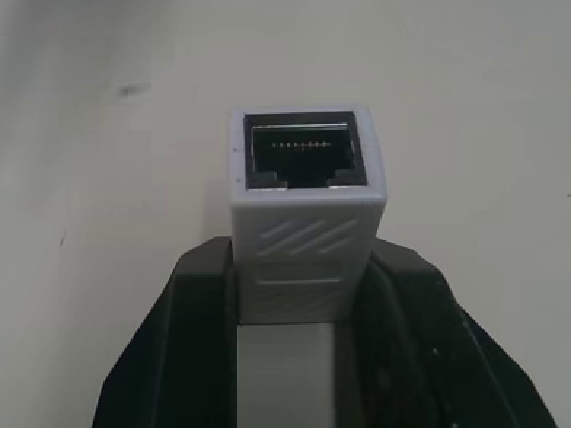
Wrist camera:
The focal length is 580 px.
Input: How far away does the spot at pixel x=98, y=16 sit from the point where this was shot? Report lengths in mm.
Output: About 145mm from the camera.
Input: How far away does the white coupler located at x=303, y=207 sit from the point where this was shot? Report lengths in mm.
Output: About 74mm from the camera.
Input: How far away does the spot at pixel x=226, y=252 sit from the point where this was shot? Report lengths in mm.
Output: About 86mm from the camera.
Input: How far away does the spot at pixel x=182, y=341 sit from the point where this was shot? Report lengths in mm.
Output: About 68mm from the camera.
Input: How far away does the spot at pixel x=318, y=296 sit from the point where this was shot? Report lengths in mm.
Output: About 91mm from the camera.
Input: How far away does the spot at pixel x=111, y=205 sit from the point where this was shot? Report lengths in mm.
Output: About 113mm from the camera.
